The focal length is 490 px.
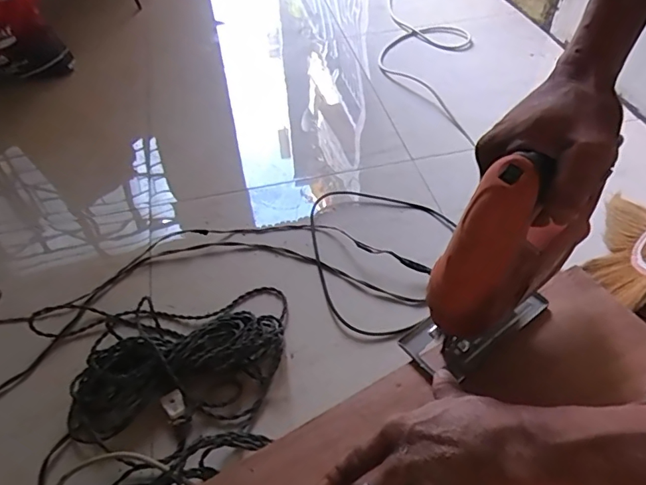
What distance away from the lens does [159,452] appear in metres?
0.71

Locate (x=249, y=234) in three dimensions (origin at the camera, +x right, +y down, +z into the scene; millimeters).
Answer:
(-146, -15, 972)

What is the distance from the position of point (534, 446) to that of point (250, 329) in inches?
23.18

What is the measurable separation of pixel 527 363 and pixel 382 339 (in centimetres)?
38.8

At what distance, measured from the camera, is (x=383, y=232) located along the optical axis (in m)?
1.02

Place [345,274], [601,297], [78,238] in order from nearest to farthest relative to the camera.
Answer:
[601,297], [345,274], [78,238]

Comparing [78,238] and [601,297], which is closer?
[601,297]

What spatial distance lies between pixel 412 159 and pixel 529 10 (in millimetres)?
771

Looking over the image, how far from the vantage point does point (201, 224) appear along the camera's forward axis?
0.98 meters

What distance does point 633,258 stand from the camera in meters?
0.86

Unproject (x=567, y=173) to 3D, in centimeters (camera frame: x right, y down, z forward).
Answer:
(15.3, -4.3, 30.5)

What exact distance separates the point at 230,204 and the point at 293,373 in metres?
0.40

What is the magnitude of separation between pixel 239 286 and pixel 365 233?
0.28 meters

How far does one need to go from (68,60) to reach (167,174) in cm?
45.8

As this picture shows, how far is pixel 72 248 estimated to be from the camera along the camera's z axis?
8.633 ft

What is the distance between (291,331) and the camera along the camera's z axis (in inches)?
32.79

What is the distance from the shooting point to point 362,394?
0.42 metres

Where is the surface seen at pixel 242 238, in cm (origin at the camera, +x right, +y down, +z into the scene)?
(-16.2, -0.7, 97.3)

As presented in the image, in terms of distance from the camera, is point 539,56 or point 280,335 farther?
point 539,56

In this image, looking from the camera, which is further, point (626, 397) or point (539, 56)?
point (539, 56)

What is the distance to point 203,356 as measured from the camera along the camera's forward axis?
0.78 metres

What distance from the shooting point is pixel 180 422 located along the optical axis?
2.414 ft

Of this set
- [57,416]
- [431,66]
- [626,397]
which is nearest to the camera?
[626,397]
